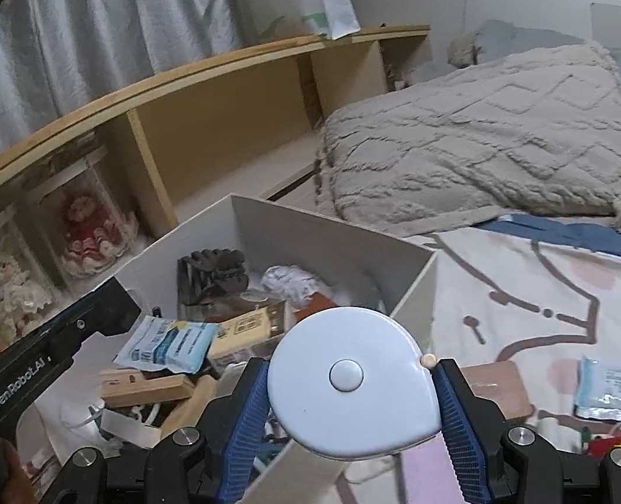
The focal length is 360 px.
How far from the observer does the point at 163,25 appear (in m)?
0.733

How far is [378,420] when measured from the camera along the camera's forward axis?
0.097 meters

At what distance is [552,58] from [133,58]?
0.919 metres

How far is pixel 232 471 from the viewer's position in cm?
7.1

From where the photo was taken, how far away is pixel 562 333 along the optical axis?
30.3 cm

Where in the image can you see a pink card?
(438, 486)

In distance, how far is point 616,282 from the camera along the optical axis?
1.037ft

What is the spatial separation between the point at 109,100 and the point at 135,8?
461 mm

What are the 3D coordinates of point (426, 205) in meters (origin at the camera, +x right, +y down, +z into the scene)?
(0.164, -0.068, 0.499)

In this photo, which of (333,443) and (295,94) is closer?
(333,443)

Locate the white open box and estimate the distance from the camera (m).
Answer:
[339, 239], 0.348 m

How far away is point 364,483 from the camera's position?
235 mm

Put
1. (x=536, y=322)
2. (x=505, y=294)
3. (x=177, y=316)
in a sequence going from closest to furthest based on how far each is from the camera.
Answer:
(x=536, y=322)
(x=505, y=294)
(x=177, y=316)

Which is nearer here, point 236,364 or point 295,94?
point 236,364

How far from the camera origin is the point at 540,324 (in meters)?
0.323

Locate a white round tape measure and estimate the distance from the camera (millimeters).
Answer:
(350, 398), 102 millimeters

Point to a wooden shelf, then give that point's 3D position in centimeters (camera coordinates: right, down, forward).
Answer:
[210,70], at (-18.0, -31.4, 55.5)

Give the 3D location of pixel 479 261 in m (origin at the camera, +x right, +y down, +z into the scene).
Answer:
(0.214, 0.011, 0.425)

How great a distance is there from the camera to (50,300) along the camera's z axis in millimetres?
497

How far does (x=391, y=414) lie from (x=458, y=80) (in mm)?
716

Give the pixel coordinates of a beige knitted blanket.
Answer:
[497,146]

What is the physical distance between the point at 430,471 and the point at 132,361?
26.9 centimetres
